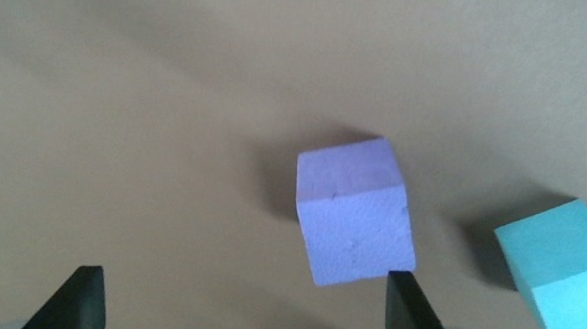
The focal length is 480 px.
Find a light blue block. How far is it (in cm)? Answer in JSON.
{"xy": [578, 277], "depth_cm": 27.2}
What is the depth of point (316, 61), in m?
0.293
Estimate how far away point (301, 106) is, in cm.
30.4
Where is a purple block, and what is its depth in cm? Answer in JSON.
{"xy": [353, 215], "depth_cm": 26.0}
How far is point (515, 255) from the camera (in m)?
0.303
